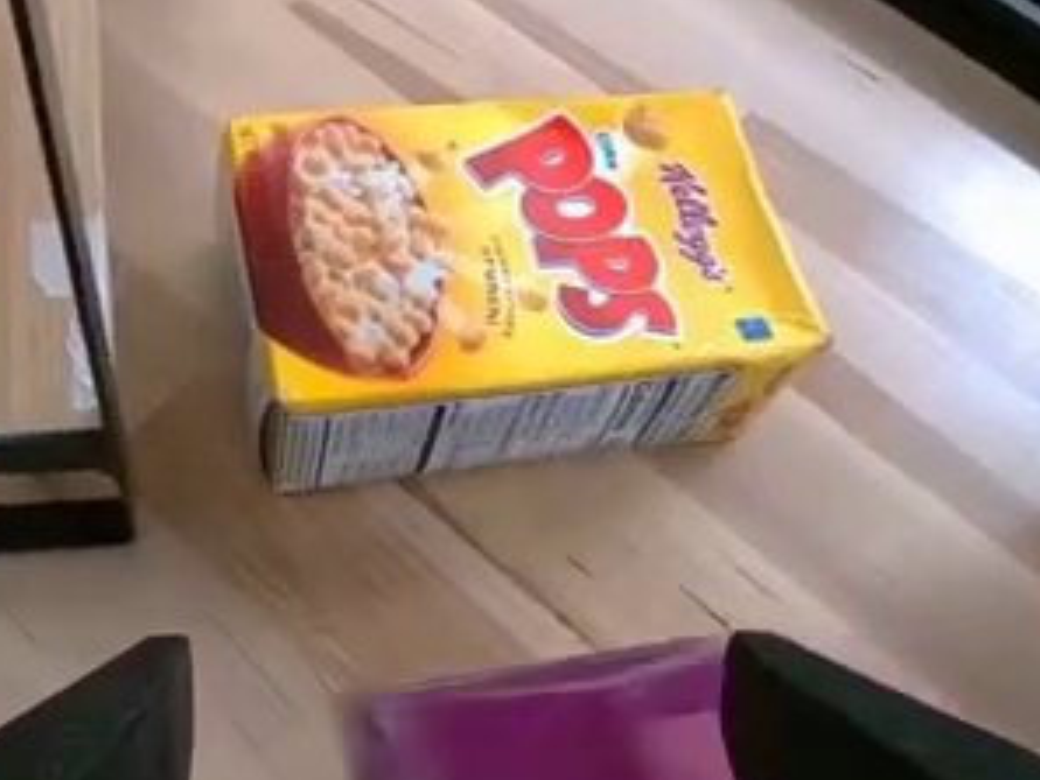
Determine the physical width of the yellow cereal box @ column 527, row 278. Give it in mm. Approx. 79 millimetres
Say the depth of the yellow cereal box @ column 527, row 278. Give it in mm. Approx. 238 millimetres
